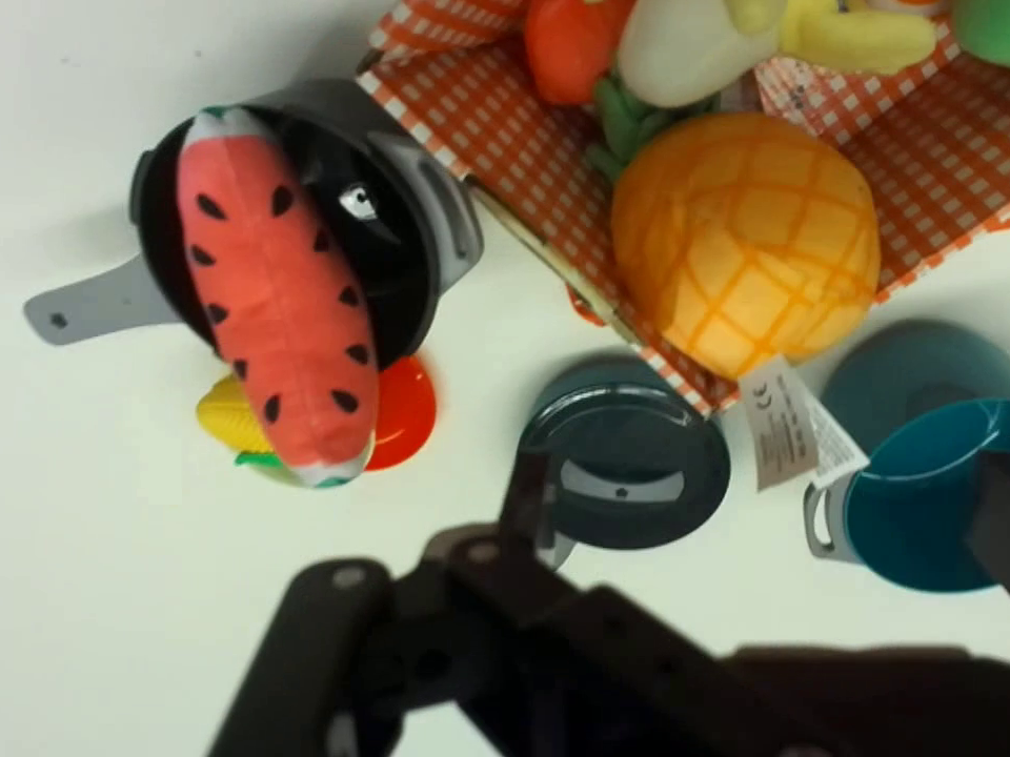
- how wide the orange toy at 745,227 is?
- 86 mm
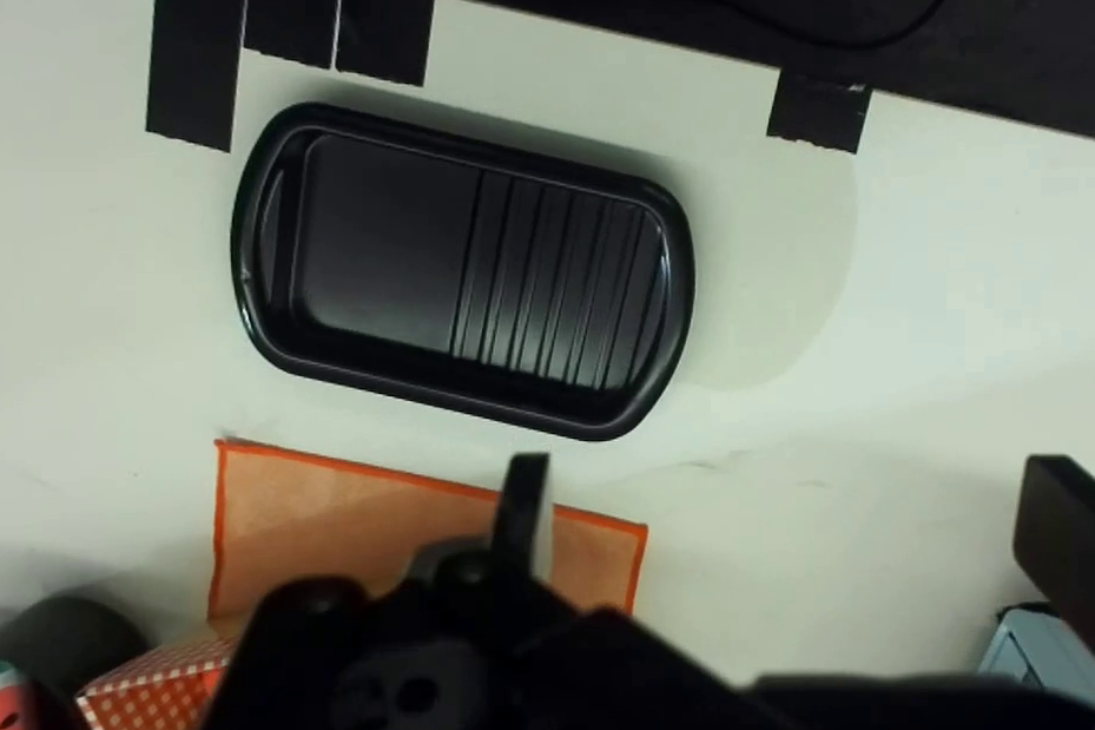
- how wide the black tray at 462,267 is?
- 151 mm
